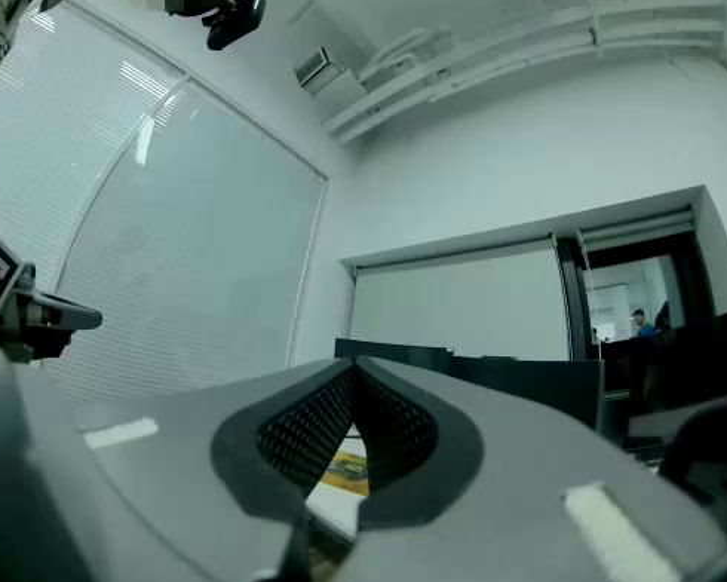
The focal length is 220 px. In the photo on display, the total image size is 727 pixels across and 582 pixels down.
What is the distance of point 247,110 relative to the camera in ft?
3.19

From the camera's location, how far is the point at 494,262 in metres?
1.08

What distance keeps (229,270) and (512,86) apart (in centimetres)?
216.6

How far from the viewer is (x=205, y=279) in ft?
3.04

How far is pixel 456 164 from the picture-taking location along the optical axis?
1.18 m

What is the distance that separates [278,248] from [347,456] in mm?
1085

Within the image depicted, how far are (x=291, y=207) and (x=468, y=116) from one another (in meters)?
1.39

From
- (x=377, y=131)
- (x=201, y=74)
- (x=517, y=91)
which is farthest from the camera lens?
(x=377, y=131)

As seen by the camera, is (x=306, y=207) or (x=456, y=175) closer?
(x=456, y=175)

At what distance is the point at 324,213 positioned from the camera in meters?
1.49

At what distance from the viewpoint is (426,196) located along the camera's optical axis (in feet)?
4.15

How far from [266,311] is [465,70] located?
188.0 centimetres

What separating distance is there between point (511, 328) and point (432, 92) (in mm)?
1491

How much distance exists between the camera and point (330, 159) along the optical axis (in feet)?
5.06

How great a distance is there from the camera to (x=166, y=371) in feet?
2.55

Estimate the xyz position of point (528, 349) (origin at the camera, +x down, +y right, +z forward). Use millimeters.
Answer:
(288, 744, 898)

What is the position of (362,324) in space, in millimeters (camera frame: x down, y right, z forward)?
(225, -5, 1516)

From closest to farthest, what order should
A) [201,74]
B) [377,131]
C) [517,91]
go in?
[201,74] → [517,91] → [377,131]

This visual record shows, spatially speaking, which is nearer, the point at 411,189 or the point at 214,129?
the point at 214,129

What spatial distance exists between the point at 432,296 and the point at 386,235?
18.68 inches

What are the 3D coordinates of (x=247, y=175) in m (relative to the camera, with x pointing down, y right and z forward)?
(-0.631, -0.661, 1.062)

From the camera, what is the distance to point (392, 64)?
1.06 m

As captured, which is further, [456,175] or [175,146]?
[456,175]
